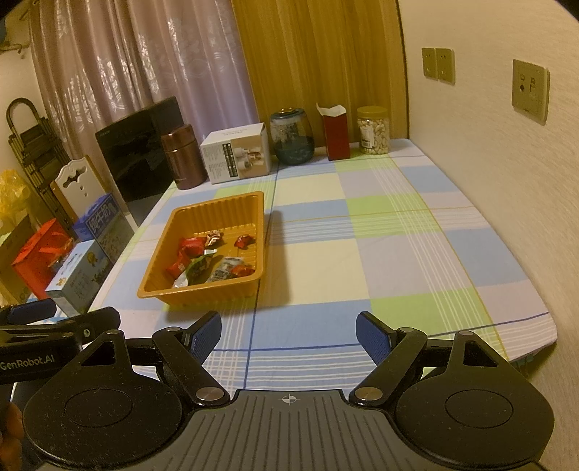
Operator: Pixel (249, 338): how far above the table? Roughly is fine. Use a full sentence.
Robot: Relative to the table, the height of pixel (249, 338) is 0.00 m.
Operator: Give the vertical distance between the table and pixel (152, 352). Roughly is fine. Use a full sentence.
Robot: Pixel (152, 352) is 0.25 m above the table.
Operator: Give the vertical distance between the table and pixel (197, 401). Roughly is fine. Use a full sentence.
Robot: Pixel (197, 401) is 0.26 m above the table.
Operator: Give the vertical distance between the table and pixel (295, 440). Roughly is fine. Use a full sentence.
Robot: Pixel (295, 440) is 0.26 m above the table.
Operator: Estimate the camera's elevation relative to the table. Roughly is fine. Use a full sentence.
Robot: The lens's height over the table is 0.32 m.
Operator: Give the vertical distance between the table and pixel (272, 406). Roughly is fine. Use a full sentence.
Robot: Pixel (272, 406) is 0.26 m above the table.
